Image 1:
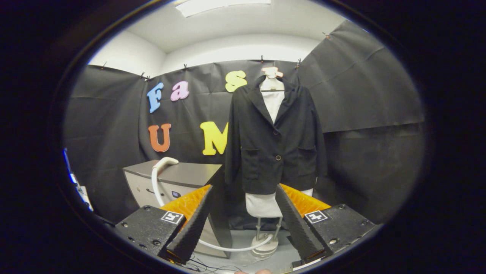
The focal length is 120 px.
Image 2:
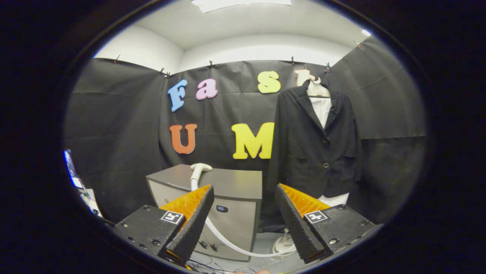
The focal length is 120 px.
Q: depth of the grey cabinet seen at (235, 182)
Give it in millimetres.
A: 448mm.
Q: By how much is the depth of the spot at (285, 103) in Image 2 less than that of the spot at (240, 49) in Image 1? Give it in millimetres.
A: 417mm.
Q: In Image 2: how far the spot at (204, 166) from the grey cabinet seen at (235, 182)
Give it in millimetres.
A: 186mm.
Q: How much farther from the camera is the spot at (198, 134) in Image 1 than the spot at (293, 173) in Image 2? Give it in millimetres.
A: 431mm.
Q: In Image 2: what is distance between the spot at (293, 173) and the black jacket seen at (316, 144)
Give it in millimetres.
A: 172mm.
